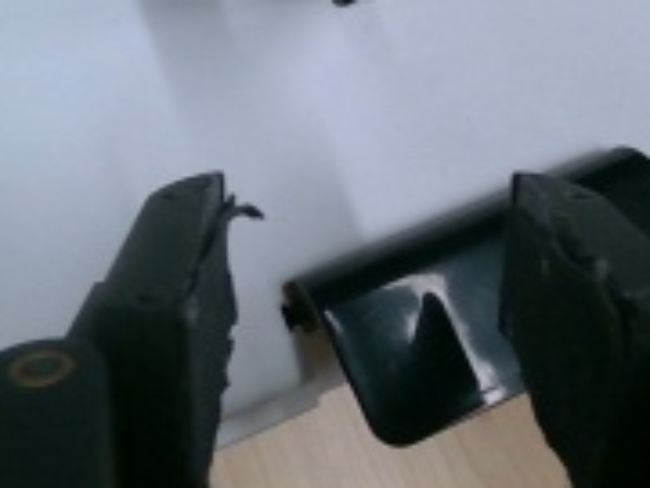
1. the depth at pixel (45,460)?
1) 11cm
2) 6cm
2
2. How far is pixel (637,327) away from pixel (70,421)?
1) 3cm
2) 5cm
2
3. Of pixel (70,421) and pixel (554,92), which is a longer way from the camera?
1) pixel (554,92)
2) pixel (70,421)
1
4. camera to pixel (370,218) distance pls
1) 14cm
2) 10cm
1
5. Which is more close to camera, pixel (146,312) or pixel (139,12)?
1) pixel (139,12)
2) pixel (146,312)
2
